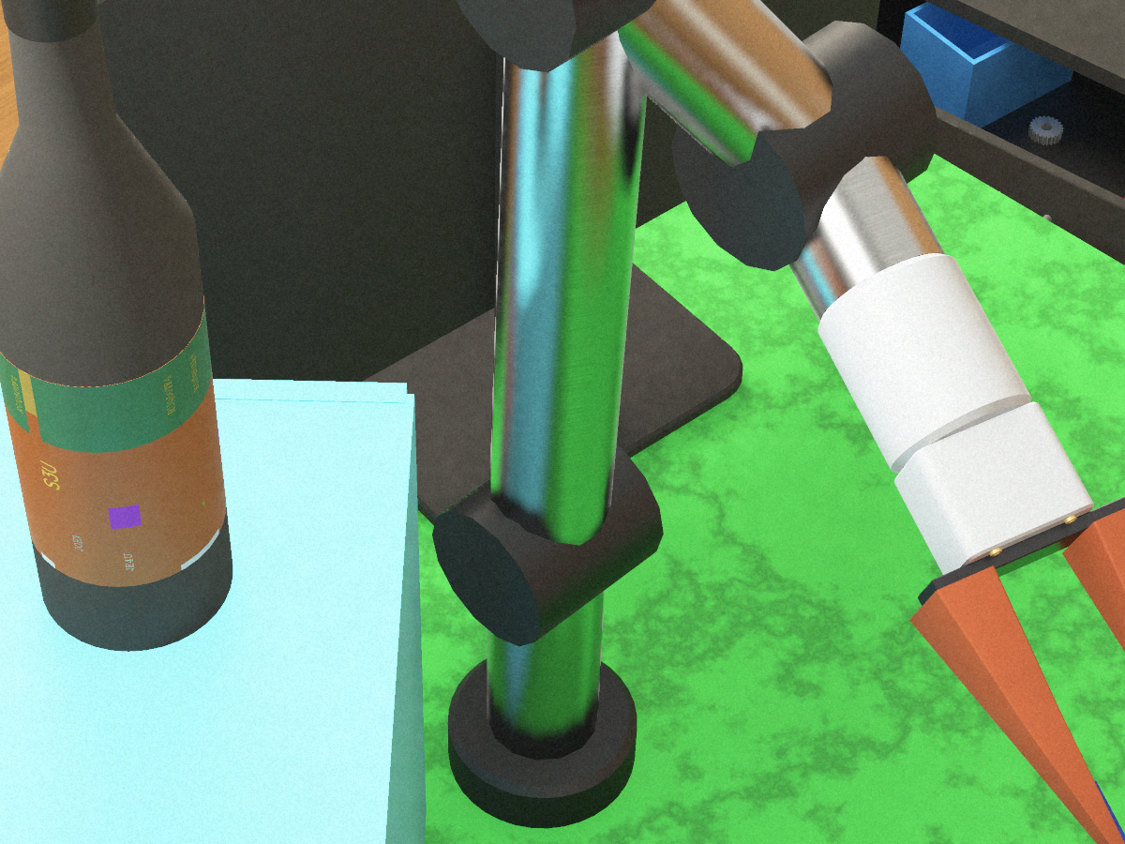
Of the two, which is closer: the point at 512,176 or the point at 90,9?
the point at 90,9

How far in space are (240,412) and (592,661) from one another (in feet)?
0.873

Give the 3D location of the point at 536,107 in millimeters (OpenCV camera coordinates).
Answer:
(-10, -121, 1015)

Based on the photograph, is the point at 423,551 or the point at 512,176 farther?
the point at 423,551

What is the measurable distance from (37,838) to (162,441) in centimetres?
15.5

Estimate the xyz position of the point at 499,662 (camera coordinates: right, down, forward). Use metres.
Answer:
(-0.031, 0.118, 1.293)

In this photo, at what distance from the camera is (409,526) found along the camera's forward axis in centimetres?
110.2

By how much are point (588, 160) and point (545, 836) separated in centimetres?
44.4

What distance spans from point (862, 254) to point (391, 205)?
1.285 ft

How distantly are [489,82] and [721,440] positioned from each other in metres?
0.283

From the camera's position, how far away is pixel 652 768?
4.511ft

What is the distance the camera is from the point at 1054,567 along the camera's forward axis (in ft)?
4.830

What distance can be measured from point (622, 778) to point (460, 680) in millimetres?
112

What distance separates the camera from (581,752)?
1.338m

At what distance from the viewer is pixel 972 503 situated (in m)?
1.013

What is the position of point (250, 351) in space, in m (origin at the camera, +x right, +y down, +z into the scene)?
(-0.161, -0.036, 1.364)

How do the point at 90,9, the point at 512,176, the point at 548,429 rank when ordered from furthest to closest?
1. the point at 548,429
2. the point at 512,176
3. the point at 90,9

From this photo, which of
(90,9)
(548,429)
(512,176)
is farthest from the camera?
(548,429)

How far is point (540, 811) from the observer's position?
1333 millimetres

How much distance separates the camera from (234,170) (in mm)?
1272

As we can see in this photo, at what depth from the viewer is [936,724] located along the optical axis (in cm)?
139.8

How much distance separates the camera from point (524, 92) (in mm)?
1013
